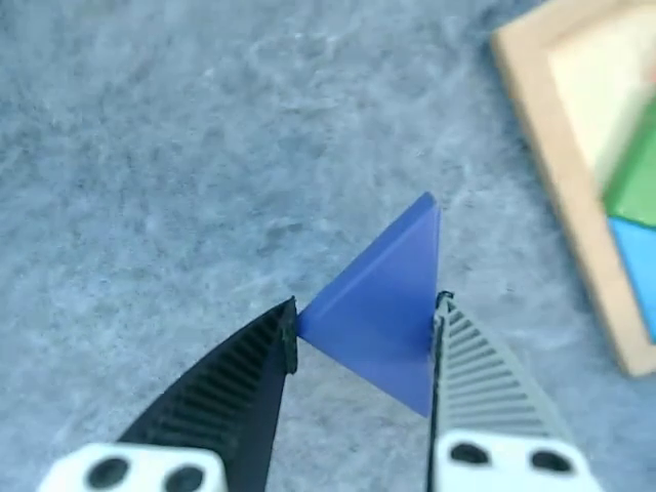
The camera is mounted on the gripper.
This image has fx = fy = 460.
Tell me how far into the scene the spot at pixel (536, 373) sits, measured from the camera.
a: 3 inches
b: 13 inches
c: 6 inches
c
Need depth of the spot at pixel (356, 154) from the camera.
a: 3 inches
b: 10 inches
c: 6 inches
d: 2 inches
c
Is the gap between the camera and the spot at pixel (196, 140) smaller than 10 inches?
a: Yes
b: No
a
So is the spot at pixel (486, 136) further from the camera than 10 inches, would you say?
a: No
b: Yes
a
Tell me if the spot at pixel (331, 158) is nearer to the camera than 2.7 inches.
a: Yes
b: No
b
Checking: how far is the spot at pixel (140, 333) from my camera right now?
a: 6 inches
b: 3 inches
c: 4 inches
a
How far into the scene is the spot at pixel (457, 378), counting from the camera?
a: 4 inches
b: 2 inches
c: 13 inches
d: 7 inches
a
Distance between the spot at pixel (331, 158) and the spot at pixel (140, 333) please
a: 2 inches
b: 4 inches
b
